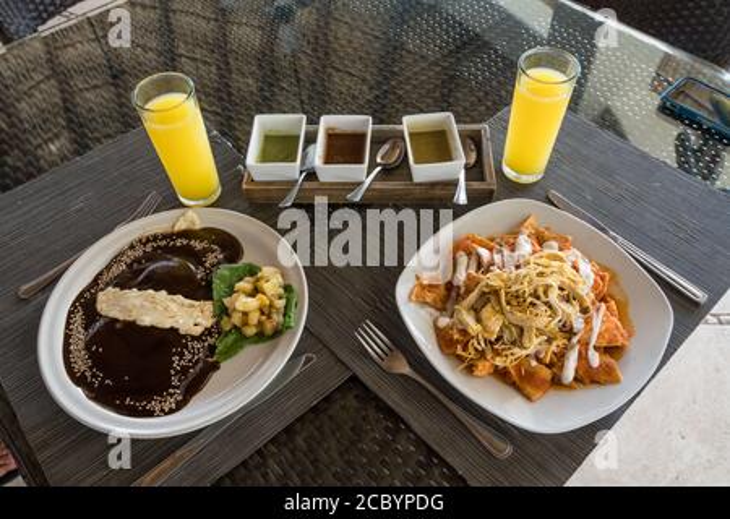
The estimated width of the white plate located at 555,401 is 0.267 metres.
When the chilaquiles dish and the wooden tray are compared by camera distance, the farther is the wooden tray.
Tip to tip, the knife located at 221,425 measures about 0.211 metres.
